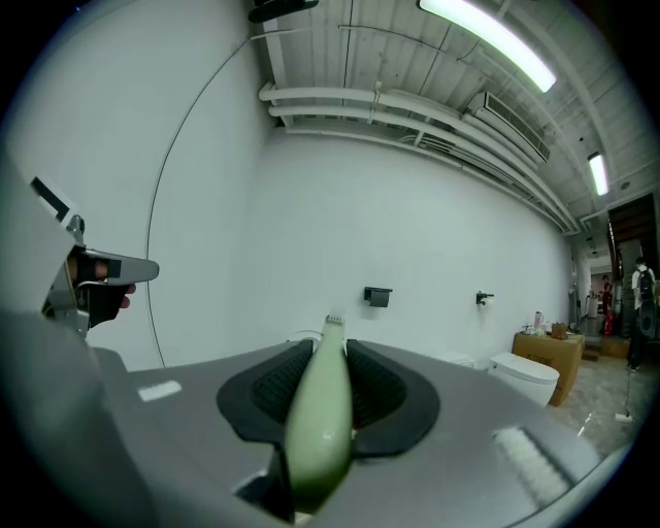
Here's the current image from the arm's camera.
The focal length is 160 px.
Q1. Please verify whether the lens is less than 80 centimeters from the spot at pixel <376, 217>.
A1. No.

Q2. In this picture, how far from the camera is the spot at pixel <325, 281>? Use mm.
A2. The camera is 1117 millimeters from the spot at pixel <325, 281>.

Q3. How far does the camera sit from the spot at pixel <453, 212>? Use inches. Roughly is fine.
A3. That's 49 inches.

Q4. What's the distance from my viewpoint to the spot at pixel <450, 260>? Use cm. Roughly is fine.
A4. About 116 centimeters.

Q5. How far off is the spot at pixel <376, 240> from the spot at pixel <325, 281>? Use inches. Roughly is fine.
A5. It comes to 20 inches.

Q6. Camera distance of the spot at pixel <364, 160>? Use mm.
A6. 1306 millimeters, roughly.

